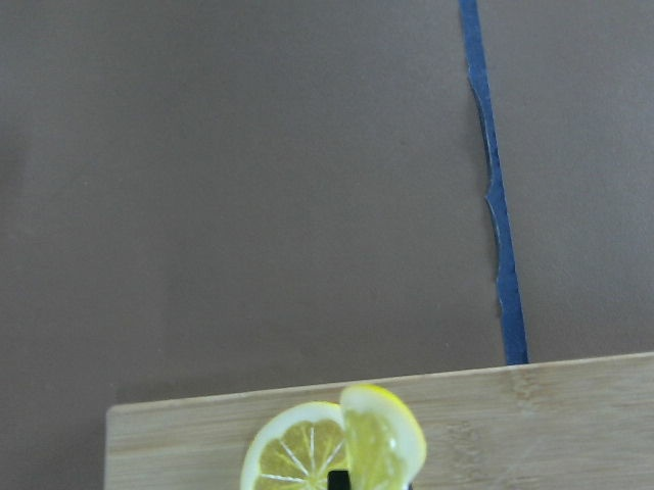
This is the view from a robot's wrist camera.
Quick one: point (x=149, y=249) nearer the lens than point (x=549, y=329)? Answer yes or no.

No.

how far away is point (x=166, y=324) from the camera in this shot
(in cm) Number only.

24.1

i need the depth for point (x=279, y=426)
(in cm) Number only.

18.5

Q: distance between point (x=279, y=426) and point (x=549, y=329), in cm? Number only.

12.9

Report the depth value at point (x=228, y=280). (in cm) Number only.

24.4

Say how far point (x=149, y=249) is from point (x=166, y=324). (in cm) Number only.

4.2

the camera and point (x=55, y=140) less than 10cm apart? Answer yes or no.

No.

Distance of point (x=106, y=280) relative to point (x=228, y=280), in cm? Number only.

6.7

